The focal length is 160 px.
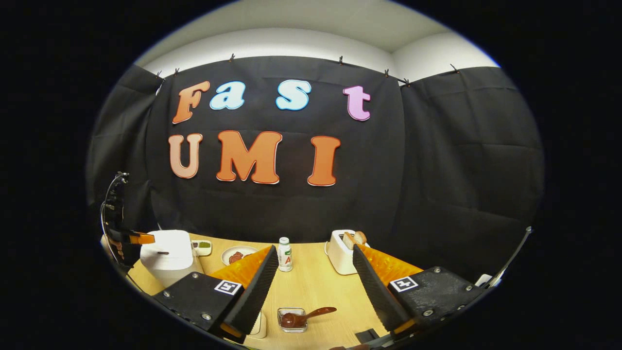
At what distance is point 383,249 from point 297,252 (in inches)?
25.01

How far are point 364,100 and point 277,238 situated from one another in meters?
1.09

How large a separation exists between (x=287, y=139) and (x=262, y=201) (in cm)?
38.6

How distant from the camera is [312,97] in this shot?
29.73 inches

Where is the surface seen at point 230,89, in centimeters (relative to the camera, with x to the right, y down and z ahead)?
(-47.1, -58.2, 66.0)

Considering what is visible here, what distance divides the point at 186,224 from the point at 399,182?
143.3 cm

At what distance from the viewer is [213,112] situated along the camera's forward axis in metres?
0.67

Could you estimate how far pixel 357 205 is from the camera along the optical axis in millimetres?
879

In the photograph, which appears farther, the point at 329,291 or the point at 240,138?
the point at 240,138

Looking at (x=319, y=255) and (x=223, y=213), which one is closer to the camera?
(x=319, y=255)

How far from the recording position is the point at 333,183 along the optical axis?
2.737 feet

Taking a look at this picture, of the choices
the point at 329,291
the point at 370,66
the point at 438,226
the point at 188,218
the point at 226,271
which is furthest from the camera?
the point at 370,66

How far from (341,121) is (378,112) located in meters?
0.29

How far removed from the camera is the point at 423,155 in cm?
77.3

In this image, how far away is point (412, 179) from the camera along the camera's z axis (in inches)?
32.83

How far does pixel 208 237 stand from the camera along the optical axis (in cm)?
68.2

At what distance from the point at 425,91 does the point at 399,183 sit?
31.94 inches

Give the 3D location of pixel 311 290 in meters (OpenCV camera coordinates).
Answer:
(-0.003, 0.446, 0.409)

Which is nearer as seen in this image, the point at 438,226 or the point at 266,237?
the point at 438,226

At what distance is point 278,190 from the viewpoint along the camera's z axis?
79.0 cm

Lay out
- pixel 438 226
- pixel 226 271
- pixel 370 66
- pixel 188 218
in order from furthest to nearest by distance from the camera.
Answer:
pixel 370 66
pixel 188 218
pixel 438 226
pixel 226 271

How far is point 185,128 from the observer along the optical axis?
0.64 metres

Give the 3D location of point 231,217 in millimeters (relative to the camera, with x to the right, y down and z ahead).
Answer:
(-460, 247, 769)
